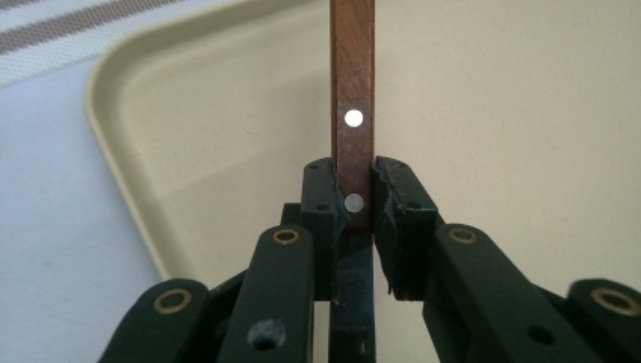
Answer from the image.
**Question:** Roughly how far is the point at (272, 223) from the wooden-handled utensil at (353, 114) in the actual scene, in centimetres? Round it.
**Answer:** Straight line: 6 cm.

**Question:** I'm trying to figure out if the point at (118, 313) or the wooden-handled utensil at (353, 114) is closer to the camera. Which?
**Answer:** I'd say the wooden-handled utensil at (353, 114).

**Question:** Which is farther from the spot the photo was taken from, the point at (177, 185) or the point at (253, 61)?
**Answer:** Farther: the point at (253, 61)

**Question:** What's the distance between the point at (489, 152) and the point at (191, 147), in centimetres? Round it.
**Answer:** It's about 14 cm.

**Question:** How far does the point at (272, 223) lie from the point of view of this shot, in centimetres? Round it.
**Answer:** The point at (272, 223) sits about 13 cm away.

